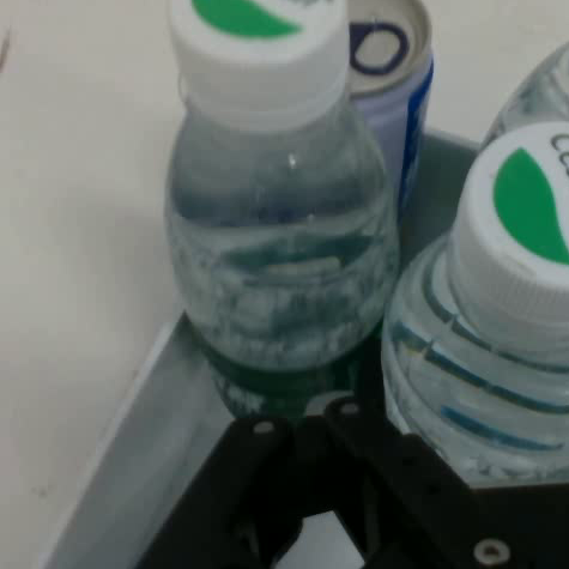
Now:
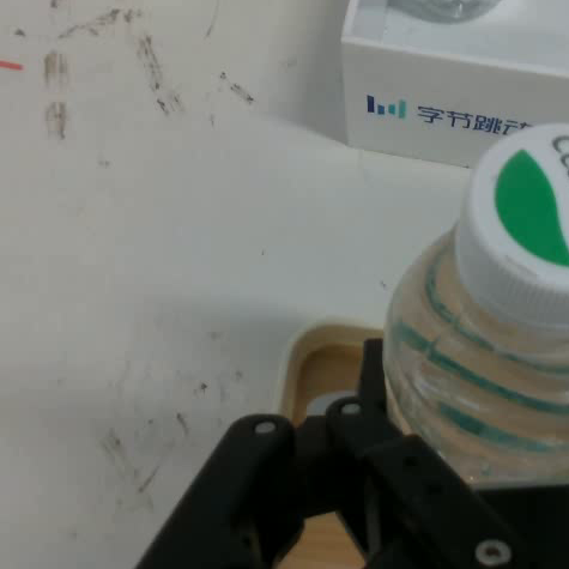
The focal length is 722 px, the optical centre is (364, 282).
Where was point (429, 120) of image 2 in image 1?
out of view
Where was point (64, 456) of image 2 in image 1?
out of view
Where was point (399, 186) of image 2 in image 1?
out of view
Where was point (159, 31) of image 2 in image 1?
out of view
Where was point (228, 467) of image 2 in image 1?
on the gripper
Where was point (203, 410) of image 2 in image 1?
out of view
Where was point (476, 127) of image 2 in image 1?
out of view
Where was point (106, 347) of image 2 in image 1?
out of view
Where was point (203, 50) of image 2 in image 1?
out of view
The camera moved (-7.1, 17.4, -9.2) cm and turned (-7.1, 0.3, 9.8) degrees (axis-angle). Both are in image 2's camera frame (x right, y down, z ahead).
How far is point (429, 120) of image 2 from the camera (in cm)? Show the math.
Same point in image 1: out of view, so can't triangulate
Depth by eye: about 32.2 cm
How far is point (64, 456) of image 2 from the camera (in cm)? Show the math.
Same point in image 1: out of view, so can't triangulate
Depth by eye: about 31.0 cm
